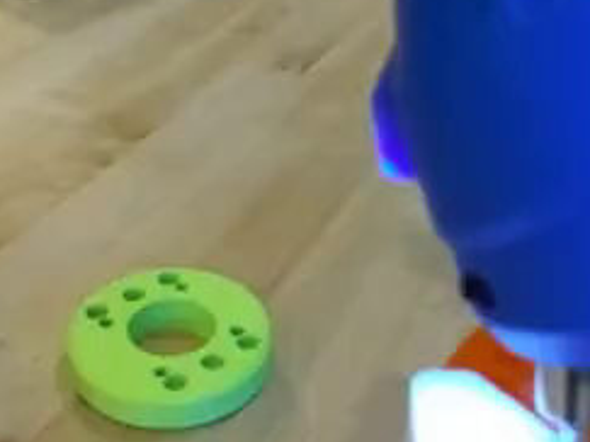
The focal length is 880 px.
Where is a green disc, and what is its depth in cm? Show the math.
Position in the image: (171, 329)
Opposite edges: (66, 348), (270, 348)
Apparent size = 270 - 66 = 204 px
Actual size ≈ 8.5 cm
Distance = focal length × actual size / apparent size = 880 × 8.5 / 204 = 36.7 cm
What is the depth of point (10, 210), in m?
0.48
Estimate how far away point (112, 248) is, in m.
0.46
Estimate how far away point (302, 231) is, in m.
0.49
